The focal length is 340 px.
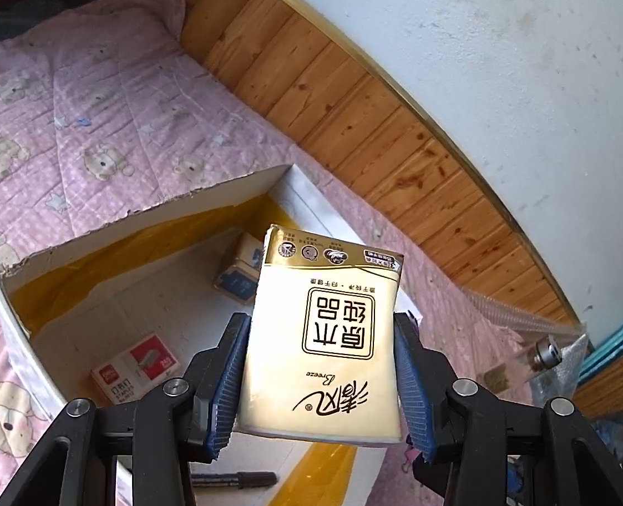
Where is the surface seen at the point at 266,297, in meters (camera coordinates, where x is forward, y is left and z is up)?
(0.112, 0.015, -0.015)

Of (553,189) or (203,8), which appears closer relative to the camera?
(203,8)

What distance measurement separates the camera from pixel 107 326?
0.244 metres

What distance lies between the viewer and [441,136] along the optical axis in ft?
2.042

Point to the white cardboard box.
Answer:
(16,320)

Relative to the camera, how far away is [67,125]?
0.308 m

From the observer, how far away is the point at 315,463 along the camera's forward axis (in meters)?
0.250

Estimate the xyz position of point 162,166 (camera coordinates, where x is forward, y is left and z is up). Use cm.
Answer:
(38.9, 18.6, 10.6)

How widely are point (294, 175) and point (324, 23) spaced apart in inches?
14.87

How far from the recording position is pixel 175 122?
449mm

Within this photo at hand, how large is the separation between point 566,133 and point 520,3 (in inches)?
11.70

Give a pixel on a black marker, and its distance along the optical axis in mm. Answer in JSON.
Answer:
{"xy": [236, 480], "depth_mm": 228}

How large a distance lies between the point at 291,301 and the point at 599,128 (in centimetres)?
82.0

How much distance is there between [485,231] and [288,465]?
675 mm

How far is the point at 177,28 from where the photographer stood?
54.4 centimetres

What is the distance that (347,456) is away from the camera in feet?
0.752

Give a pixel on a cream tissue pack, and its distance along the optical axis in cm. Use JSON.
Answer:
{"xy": [324, 337], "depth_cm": 10.6}

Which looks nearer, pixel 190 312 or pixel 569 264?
pixel 190 312

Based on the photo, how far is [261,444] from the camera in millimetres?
276

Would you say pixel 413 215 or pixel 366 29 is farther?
pixel 413 215
